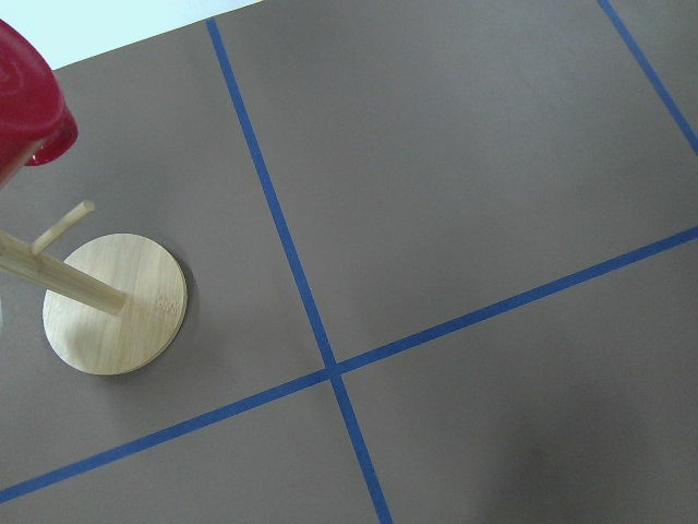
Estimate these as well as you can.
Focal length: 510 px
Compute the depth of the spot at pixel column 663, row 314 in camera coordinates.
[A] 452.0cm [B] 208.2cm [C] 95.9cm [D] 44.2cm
D
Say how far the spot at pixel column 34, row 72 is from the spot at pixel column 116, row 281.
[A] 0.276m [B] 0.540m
A
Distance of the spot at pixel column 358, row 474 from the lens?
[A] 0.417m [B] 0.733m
A
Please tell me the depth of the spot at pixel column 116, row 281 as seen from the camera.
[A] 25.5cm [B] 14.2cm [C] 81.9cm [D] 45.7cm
D
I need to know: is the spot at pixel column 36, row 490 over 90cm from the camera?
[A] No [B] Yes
A
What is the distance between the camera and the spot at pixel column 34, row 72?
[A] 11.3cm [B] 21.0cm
B
